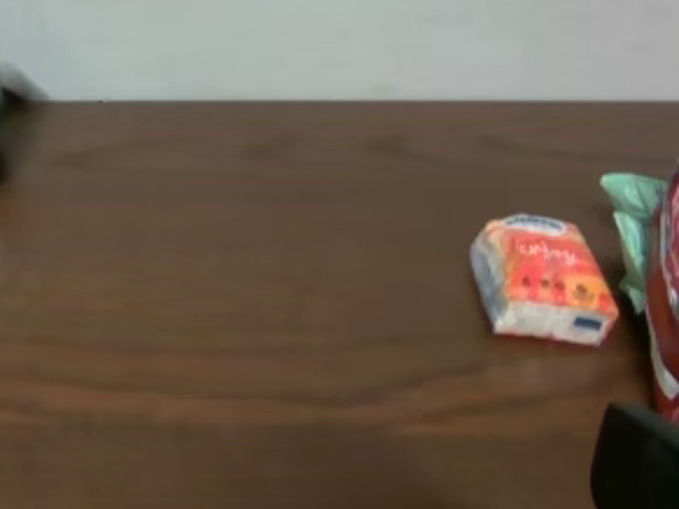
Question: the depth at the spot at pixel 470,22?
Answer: The depth is 59.0 cm.

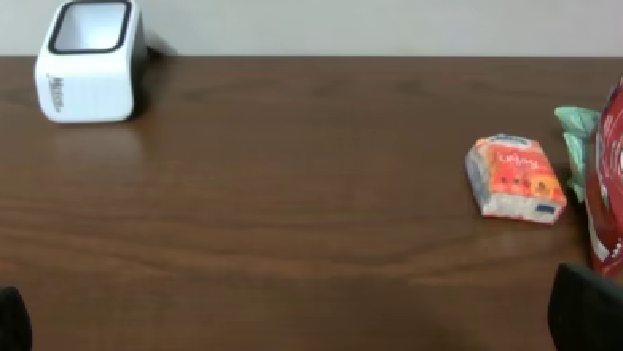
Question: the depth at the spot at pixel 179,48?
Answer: The depth is 60.4 cm.

